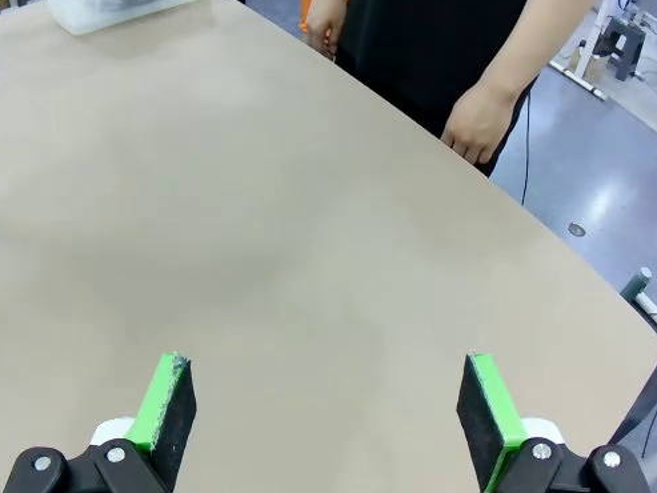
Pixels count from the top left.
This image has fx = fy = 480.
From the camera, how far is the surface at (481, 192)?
about 53.5cm
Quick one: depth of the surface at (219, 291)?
about 40.8cm
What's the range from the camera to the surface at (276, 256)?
about 44.0cm
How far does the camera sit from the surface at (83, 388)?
about 33.1cm
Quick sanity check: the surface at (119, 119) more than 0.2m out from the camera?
yes
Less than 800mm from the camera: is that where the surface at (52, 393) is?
yes
